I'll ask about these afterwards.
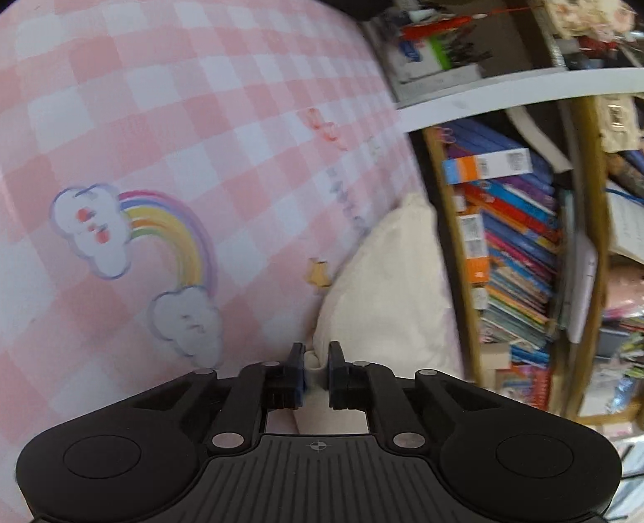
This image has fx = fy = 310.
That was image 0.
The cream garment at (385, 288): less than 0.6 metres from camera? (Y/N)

Y

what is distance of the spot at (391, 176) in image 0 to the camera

About 0.36 metres

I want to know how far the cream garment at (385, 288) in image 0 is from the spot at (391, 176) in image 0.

About 0.17 metres

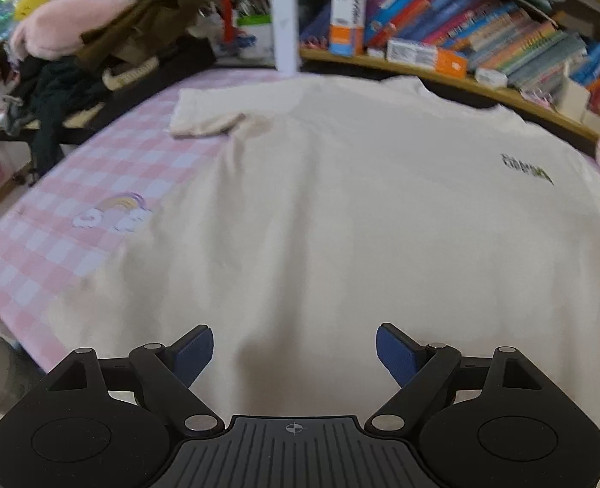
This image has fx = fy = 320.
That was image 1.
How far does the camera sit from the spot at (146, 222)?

About 0.25 metres

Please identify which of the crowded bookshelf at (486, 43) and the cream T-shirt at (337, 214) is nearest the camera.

The cream T-shirt

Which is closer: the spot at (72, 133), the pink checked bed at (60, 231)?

The pink checked bed at (60, 231)

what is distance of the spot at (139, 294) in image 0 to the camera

About 0.11 metres

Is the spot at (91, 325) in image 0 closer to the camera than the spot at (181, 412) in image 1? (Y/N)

N

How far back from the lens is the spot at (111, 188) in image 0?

About 0.10 metres

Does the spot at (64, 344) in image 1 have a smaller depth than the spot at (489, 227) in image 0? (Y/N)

Y

